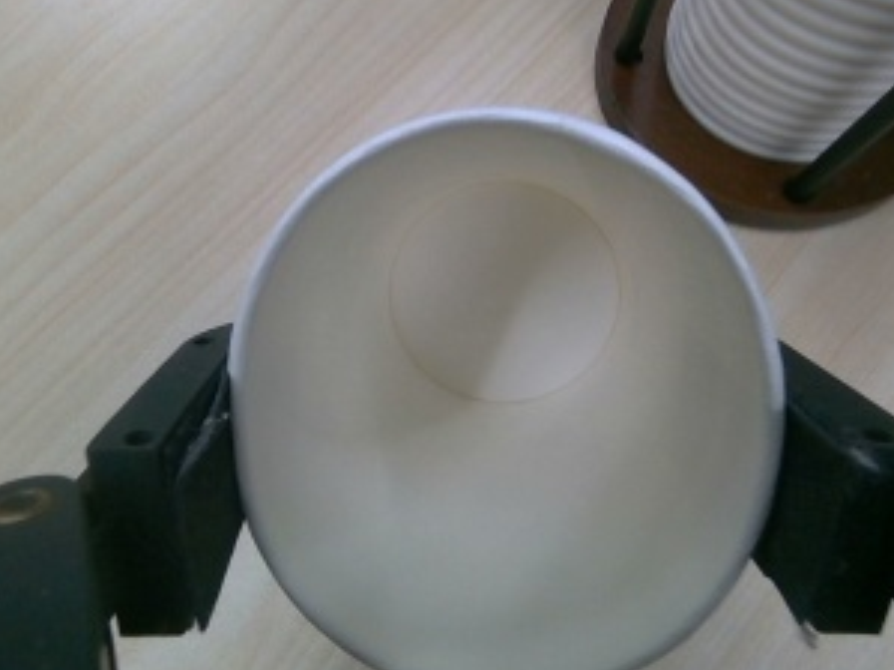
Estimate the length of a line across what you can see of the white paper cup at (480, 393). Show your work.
Actual size ≈ 6.6 cm
Opposite edges: (235, 401), (782, 385)
Size in pixels = sqrt((782 - 235)^2 + (401 - 385)^2) = 547 px
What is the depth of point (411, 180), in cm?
9.0
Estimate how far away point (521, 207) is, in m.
0.10
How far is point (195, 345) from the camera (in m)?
0.09
